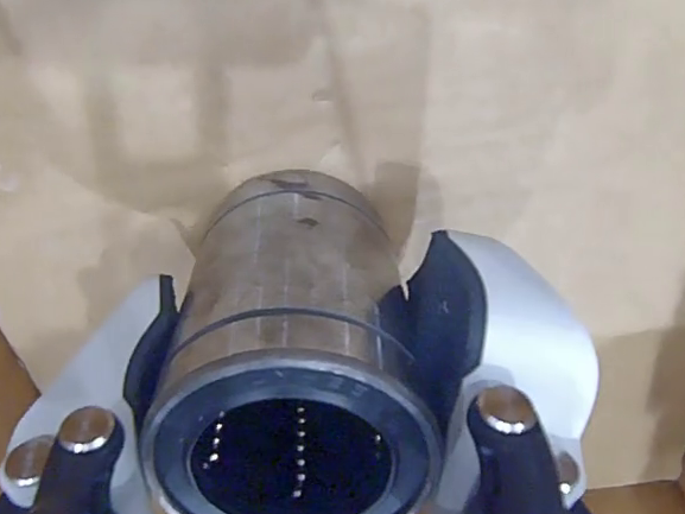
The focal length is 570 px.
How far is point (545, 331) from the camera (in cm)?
9.4
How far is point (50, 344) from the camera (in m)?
0.17
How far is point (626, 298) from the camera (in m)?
0.16
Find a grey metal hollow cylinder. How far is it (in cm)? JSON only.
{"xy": [247, 471], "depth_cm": 10.9}
